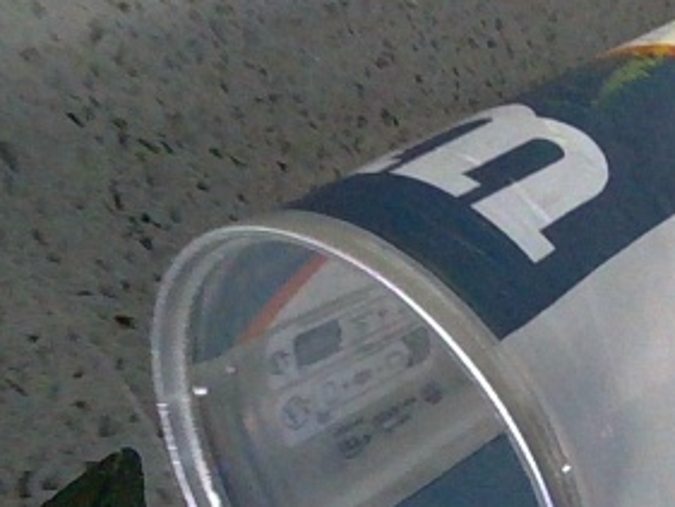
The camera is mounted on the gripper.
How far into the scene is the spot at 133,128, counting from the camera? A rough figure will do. The z-distance from the camera to the spot at 133,128 is 15 cm.
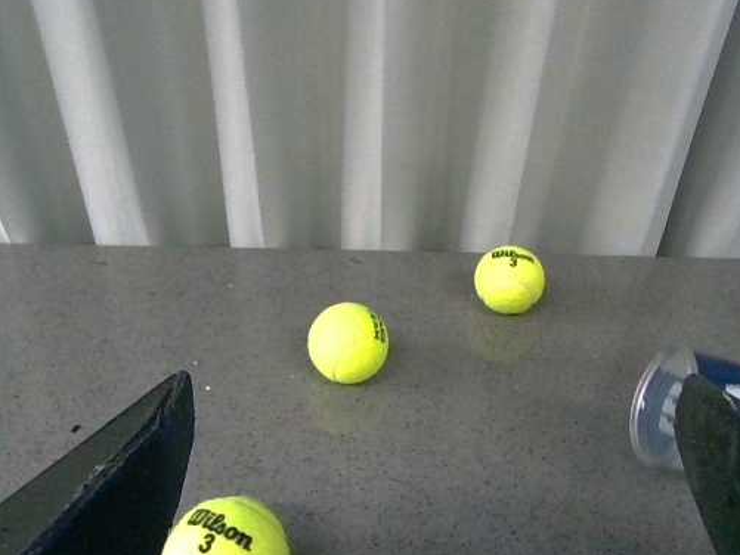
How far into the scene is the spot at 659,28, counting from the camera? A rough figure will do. The z-distance from the camera to the spot at 659,28 is 58 cm.
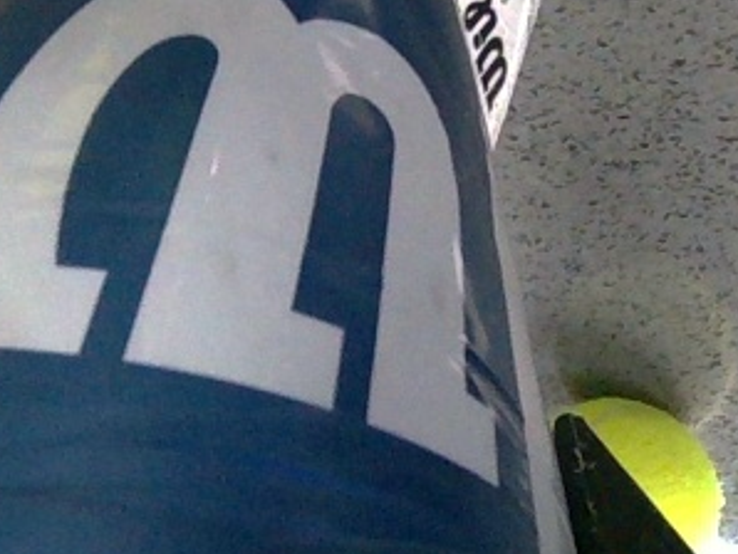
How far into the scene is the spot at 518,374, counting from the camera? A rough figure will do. The z-distance from the camera to the spot at 518,374 is 8 cm.
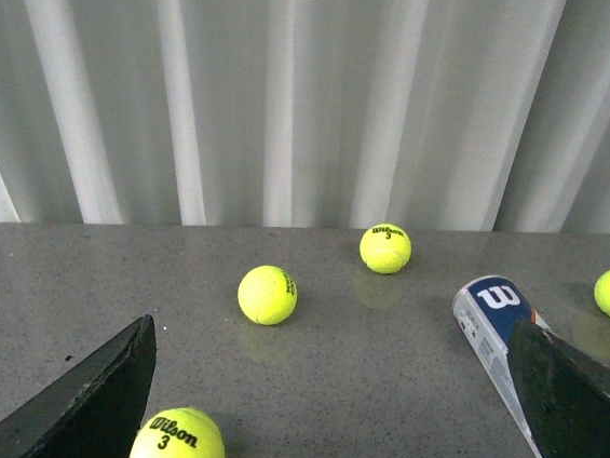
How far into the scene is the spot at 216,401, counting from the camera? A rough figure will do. The z-distance from the camera to the spot at 216,401 is 40 cm.
